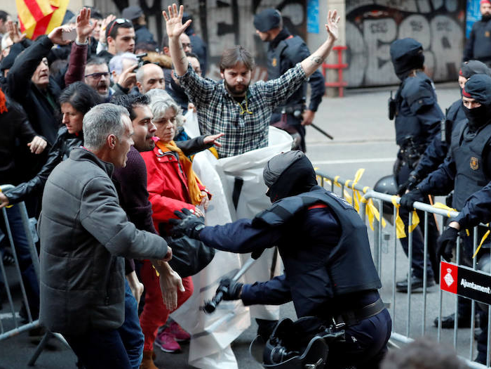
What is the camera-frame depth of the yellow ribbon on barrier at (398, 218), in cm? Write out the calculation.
Edges: (397, 197), (403, 237)
True span across the line of sight ≈ 28.6 cm
Span in pixels = √((403 - 397)² + (237 - 197)²) = 40 px
Focal length ≈ 860 px
Distance from the camera = focal length · true span / span in pixels = 860 · 28.6 / 40 = 614.9 cm
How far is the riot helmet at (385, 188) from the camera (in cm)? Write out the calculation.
Edges: (379, 178), (391, 214)
True span across the line of sight ≈ 33.9 cm
Span in pixels = √((391 - 379)² + (214 - 178)²) = 38 px
Distance from the camera = focal length · true span / span in pixels = 860 · 33.9 / 38 = 767.2 cm
